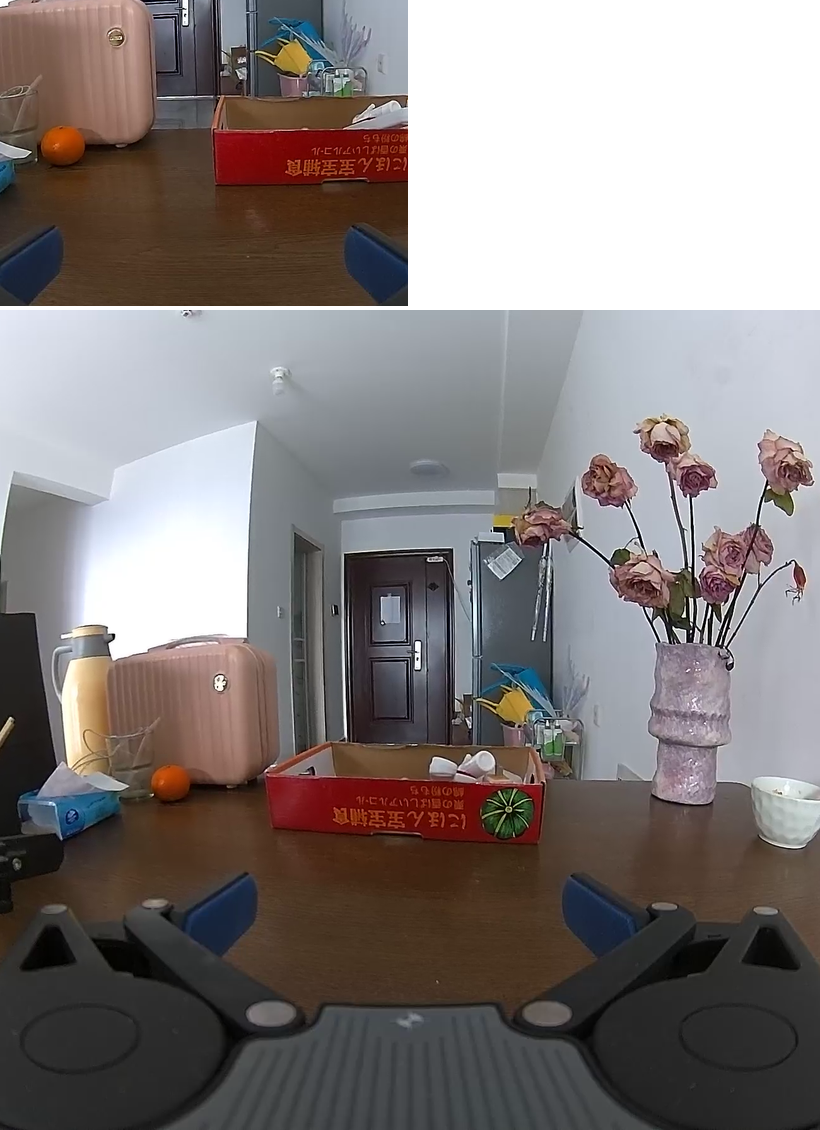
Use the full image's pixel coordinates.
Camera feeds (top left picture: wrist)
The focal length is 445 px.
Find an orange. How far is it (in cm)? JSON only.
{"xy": [62, 145], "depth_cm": 59.1}
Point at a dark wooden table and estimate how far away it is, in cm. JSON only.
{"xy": [159, 216], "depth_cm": 44.9}
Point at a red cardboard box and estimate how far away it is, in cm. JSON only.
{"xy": [337, 158], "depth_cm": 50.3}
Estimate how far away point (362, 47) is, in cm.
222.9
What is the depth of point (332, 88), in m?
2.12
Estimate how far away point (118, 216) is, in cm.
44.8
